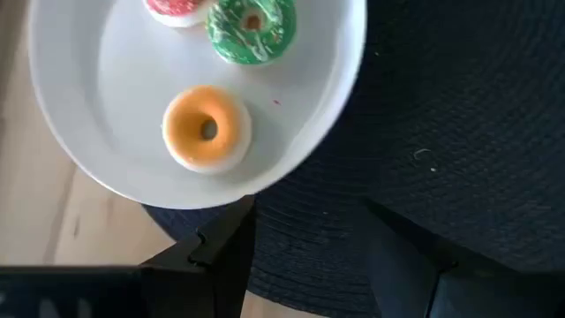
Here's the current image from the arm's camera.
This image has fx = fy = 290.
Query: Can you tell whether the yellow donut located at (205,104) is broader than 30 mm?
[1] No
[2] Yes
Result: 2
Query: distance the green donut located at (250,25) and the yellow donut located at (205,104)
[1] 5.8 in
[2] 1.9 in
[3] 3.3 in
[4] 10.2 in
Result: 2
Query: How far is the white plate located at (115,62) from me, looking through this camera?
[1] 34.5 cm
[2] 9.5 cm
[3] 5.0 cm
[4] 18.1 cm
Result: 4
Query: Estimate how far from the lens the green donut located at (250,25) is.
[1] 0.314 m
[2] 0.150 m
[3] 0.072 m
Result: 2
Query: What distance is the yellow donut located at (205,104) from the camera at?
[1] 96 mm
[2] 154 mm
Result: 2
